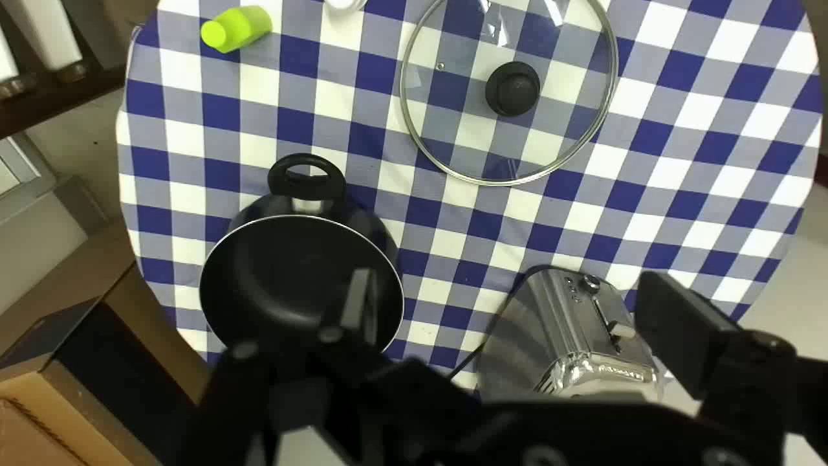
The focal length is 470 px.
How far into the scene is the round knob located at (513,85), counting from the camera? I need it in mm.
approx. 516 mm

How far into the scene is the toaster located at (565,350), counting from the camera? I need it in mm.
approx. 560 mm

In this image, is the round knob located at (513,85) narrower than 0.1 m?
yes

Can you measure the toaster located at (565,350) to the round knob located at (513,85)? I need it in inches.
approx. 12.2 in

